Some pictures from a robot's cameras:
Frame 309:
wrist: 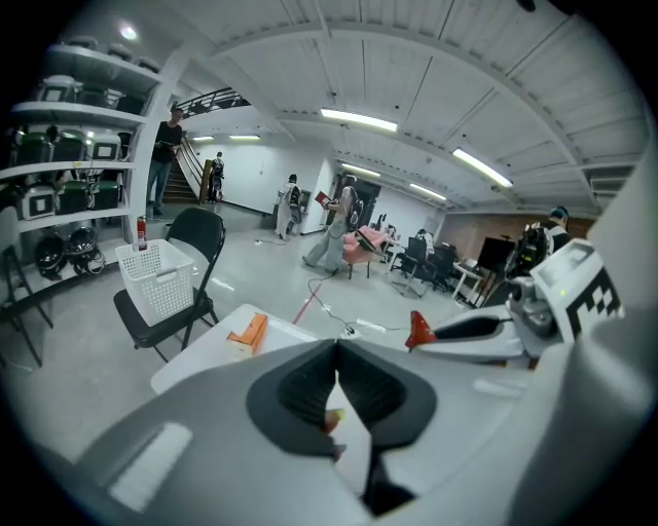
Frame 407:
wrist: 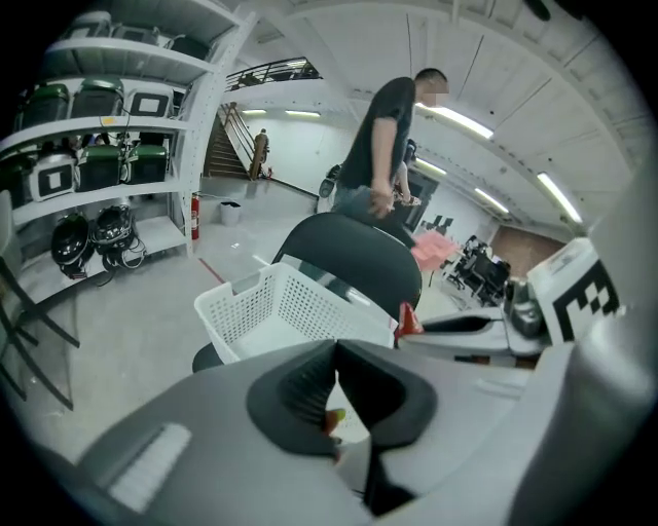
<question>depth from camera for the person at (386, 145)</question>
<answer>Looks like 0.51 m.</answer>
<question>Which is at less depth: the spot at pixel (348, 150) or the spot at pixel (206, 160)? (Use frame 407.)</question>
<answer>It looks like the spot at pixel (206, 160) is nearer.</answer>
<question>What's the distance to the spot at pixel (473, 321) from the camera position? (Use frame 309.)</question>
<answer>Its depth is about 0.12 m.</answer>
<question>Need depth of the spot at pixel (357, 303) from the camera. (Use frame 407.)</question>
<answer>1.38 m, roughly.</answer>
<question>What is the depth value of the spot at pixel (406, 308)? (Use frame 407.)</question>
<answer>Maybe 0.16 m.</answer>
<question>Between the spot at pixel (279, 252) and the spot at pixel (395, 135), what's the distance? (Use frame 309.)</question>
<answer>Roughly 3.10 m.</answer>
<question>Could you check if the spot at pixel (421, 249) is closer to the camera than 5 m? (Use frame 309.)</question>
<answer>Yes.</answer>
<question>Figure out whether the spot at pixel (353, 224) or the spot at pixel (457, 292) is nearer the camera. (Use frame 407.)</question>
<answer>The spot at pixel (353, 224) is closer.</answer>
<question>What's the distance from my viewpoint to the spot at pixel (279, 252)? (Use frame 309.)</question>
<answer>Approximately 2.61 m.</answer>
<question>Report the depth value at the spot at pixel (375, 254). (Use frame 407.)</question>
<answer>The spot at pixel (375, 254) sits about 0.43 m away.</answer>
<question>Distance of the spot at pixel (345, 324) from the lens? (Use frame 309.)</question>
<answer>Maybe 1.39 m.</answer>
